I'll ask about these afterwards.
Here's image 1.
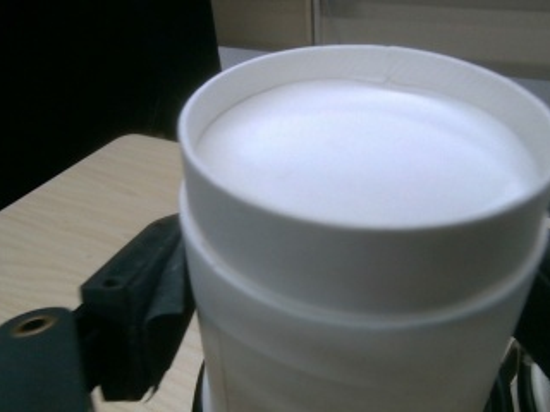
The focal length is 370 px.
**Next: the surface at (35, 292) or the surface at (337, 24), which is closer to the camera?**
Of the surface at (337, 24) and the surface at (35, 292), the one nearer the lens is the surface at (35, 292).

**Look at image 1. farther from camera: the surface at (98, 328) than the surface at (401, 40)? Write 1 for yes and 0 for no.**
0

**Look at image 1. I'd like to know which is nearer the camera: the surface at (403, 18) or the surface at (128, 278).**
Of the surface at (128, 278) and the surface at (403, 18), the one nearer the lens is the surface at (128, 278).

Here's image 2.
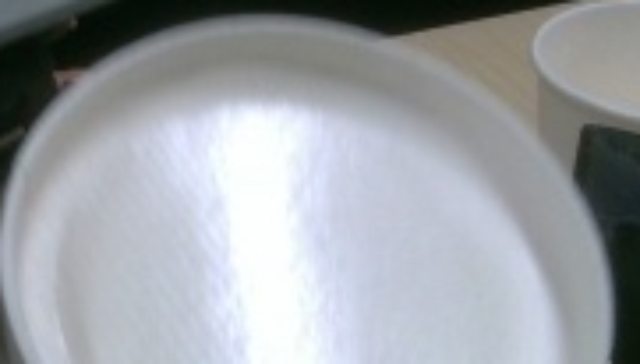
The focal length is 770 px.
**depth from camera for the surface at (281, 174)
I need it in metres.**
The surface at (281, 174) has a depth from the camera of 0.09 metres.

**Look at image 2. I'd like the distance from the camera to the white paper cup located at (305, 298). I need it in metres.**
The distance from the camera to the white paper cup located at (305, 298) comes out to 0.08 metres.

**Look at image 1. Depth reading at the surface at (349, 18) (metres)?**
Measured from the camera, the surface at (349, 18) is 1.32 metres away.

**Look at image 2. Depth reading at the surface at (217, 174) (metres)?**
The surface at (217, 174) is at a depth of 0.09 metres.

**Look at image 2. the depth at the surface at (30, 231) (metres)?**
Looking through the camera, the surface at (30, 231) is about 0.08 metres away.

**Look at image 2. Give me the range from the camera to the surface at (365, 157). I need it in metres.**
From the lens, the surface at (365, 157) is about 0.09 metres away.

